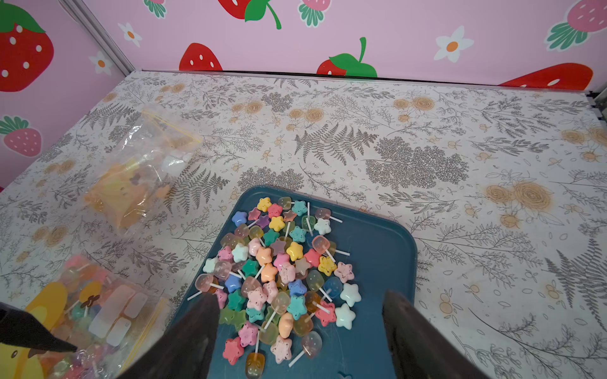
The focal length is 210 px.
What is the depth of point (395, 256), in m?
0.280
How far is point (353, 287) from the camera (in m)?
0.259
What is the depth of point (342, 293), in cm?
25.9
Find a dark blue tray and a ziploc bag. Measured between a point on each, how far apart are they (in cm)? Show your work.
Dark blue tray: at (380, 243), depth ≈ 29.2 cm
Ziploc bag: at (148, 159), depth ≈ 45.5 cm
Gap in the image plane ≈ 45.3 cm
Depth gap = 45.5 - 29.2 = 16.3 cm
Straight-line distance = sqrt(gap in the image plane^2 + depth gap^2) = sqrt(45.3^2 + 16.3^2) = 48.1 cm
